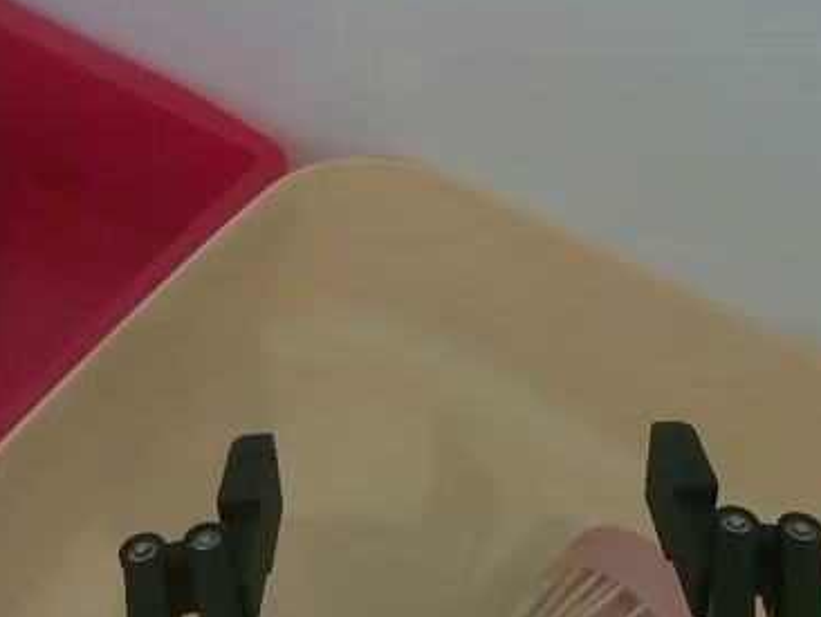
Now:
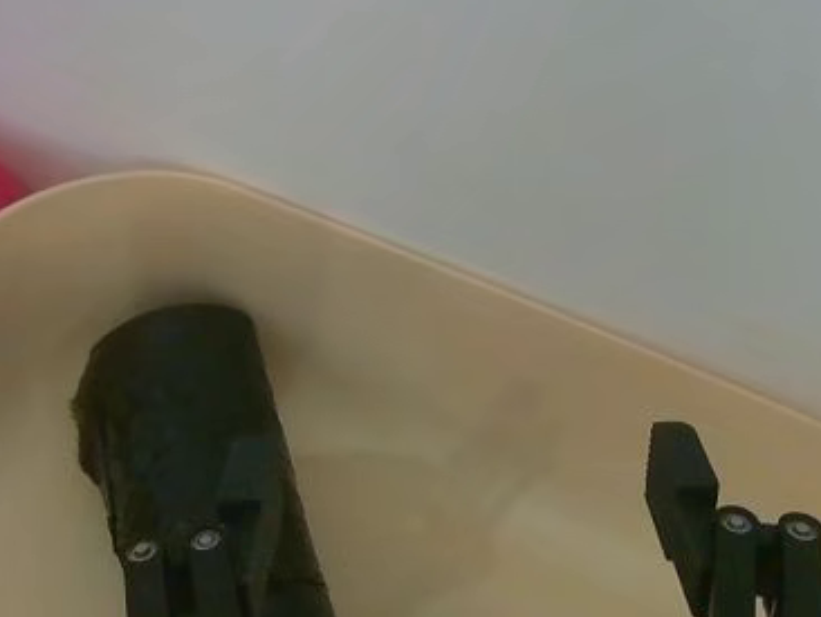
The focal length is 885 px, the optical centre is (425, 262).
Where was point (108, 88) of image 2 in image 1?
[368, 97]
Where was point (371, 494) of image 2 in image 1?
[524, 447]
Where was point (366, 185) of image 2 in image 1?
[561, 184]
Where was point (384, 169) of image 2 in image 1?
[579, 171]
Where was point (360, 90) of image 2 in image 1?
[573, 107]
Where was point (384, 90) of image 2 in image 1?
[593, 108]
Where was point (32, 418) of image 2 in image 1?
[264, 354]
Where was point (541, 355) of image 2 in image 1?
[682, 331]
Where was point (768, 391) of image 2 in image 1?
out of view
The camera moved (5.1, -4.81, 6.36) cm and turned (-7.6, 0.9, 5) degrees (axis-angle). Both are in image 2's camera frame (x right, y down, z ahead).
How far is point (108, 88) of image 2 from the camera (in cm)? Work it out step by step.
Match in image 1: (368, 97)
Lens distortion: small
Corrected for the turn = (368, 97) rotated by (7.6, -0.9, -5) degrees = (332, -22)
Parallax in x = 332 - 108 = 224 px
Pixels from centre = 332 - 425 = -93 px
Depth = (focal length * move right - pixels from centre * move ahead) / parallax = (885 * 5.1 - (-93) * 6.36) / 224 = (4513.5 - (-591.48)) / 224 = 5104.98 / 224 = 22.8 cm
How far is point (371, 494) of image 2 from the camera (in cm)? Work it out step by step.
Match in image 1: (524, 447)
Lens distortion: small
Corrected for the turn = (524, 447) rotated by (7.6, -0.9, -5) degrees = (519, 319)
Parallax in y = 319 - 494 = -175 px
Pixels from centre = 319 - 262 = 57 px
Depth = (focal length * move down - pixels from centre * move ahead) / parallax = (885 * (-4.81) - 57 * 6.36) / (-175) = (-4256.85 - 362.52) / (-175) = -4619.37 / (-175) = 26.4 cm
